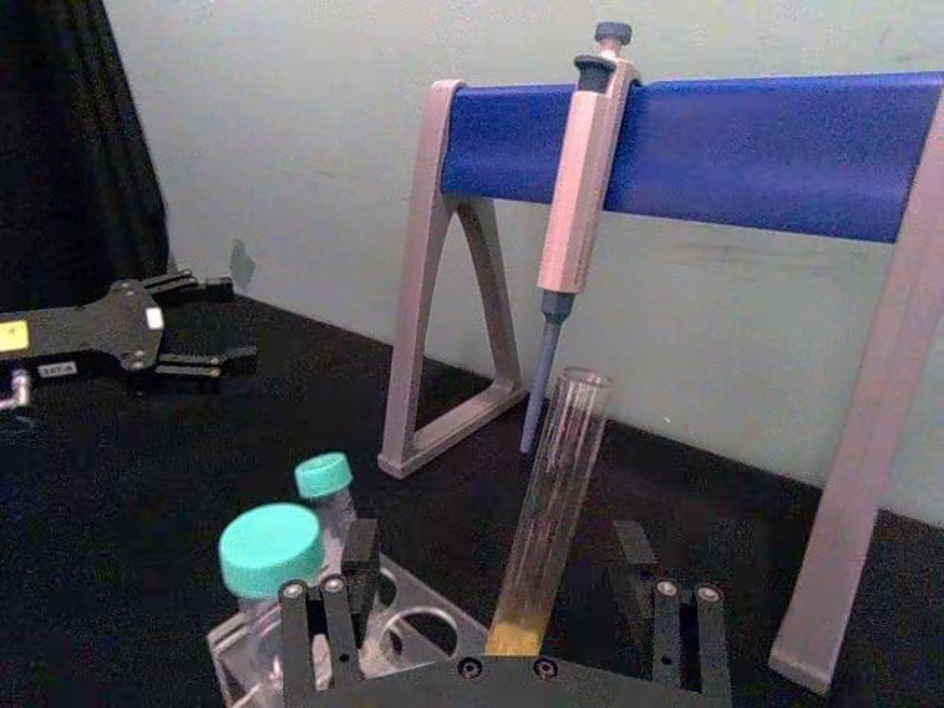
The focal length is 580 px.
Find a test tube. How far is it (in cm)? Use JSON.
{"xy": [571, 435], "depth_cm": 17.5}
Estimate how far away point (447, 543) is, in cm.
37.1
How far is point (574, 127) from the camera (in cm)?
28.9
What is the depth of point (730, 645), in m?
0.298
